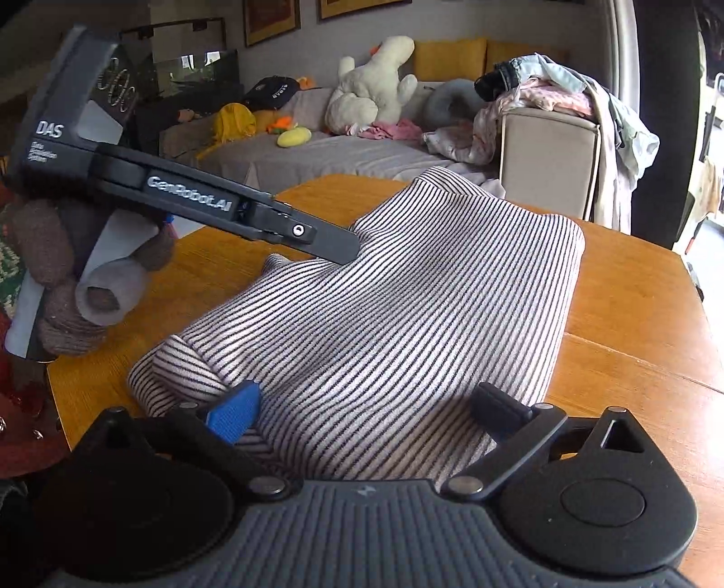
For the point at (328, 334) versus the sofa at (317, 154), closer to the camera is the point at (328, 334).
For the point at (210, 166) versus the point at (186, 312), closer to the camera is the point at (186, 312).
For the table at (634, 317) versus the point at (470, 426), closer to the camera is the point at (470, 426).
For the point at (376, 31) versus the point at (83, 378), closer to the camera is the point at (83, 378).
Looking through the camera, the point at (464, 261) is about 22.3 cm away.
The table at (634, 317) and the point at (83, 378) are 44.6 cm apart.
